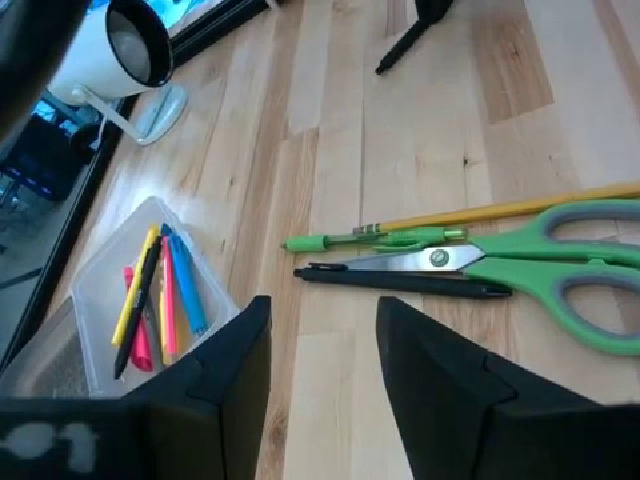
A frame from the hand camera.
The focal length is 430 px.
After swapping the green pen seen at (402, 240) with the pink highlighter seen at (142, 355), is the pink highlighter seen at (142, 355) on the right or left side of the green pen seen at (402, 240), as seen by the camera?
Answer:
right
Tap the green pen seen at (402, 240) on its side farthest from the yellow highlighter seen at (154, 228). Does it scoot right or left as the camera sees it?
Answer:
left
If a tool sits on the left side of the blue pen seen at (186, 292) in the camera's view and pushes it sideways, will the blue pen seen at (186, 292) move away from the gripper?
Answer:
no
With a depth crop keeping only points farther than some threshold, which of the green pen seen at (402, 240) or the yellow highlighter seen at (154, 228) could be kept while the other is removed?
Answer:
the yellow highlighter
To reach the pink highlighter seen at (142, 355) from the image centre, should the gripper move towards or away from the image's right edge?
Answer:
away from
